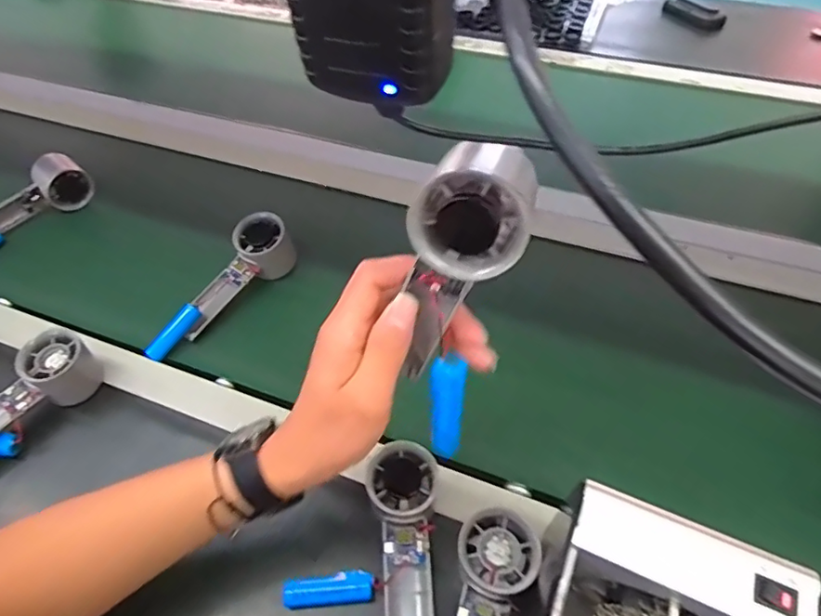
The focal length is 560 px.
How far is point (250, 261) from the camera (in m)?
0.587
